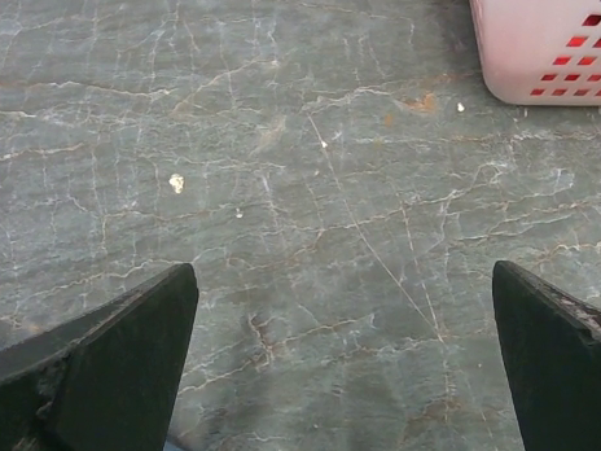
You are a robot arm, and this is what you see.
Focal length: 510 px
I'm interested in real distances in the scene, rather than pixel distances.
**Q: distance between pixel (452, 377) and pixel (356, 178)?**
97 mm

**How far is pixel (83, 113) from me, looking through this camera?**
265 mm

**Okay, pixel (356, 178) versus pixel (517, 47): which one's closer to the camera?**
Pixel (517, 47)

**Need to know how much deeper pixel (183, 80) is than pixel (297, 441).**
84 mm

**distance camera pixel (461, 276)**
208 mm

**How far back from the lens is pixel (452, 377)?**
191 mm

